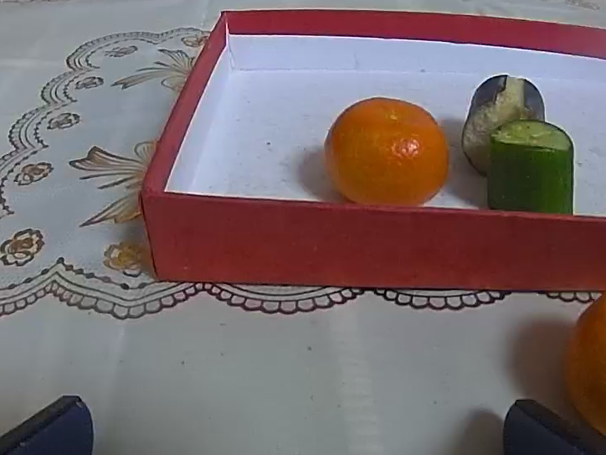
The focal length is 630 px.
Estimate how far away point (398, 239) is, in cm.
18.3
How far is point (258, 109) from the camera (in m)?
0.300
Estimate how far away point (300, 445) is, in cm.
15.2
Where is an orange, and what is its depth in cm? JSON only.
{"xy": [384, 147], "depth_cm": 21.0}
